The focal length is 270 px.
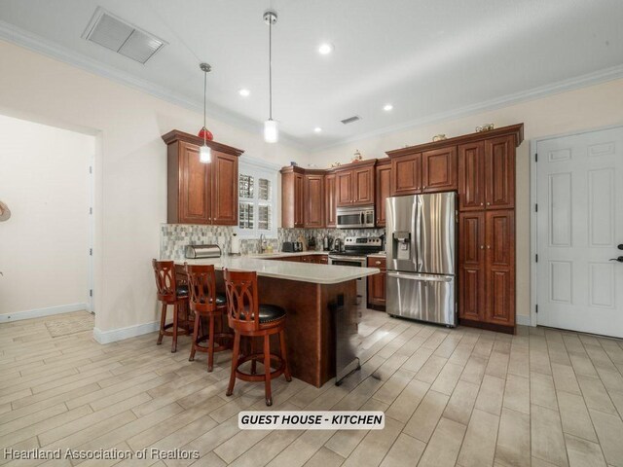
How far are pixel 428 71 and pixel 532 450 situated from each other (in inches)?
148

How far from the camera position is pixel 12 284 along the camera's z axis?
13.5 feet

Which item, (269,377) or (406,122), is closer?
(269,377)

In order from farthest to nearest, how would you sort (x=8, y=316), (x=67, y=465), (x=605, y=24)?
1. (x=8, y=316)
2. (x=605, y=24)
3. (x=67, y=465)

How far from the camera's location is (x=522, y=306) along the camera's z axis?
3.93 meters

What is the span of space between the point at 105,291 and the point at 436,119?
18.0 feet

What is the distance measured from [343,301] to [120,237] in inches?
115

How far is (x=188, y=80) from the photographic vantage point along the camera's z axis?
3617mm

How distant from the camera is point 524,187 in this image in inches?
154

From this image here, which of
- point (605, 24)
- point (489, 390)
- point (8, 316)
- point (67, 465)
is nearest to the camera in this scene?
point (67, 465)

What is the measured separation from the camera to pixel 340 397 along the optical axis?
7.06 ft

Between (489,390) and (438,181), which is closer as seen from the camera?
(489,390)

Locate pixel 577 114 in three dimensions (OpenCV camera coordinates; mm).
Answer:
(3495, -1565, 3607)

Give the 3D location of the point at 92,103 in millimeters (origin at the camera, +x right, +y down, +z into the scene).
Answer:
(-2575, -1531, 3238)

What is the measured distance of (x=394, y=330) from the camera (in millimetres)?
3730

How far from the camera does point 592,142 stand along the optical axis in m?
3.52

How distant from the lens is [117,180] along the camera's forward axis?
11.2 ft

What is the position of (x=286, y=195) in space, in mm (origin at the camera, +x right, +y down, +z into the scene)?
(-516, -799, 5711)

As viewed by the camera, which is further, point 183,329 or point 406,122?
point 406,122

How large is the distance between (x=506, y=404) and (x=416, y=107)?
4.05m

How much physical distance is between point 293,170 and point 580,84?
14.5ft

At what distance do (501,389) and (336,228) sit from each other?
12.6ft

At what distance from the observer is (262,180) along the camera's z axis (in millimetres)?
5512
